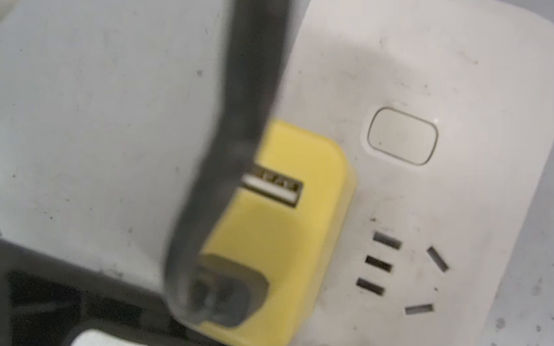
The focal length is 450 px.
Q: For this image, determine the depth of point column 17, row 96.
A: Roughly 17.0 cm.
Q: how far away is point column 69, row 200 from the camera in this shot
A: Roughly 16.4 cm.
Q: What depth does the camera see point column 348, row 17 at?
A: Roughly 14.3 cm.
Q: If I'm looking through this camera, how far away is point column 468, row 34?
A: Roughly 12.8 cm.
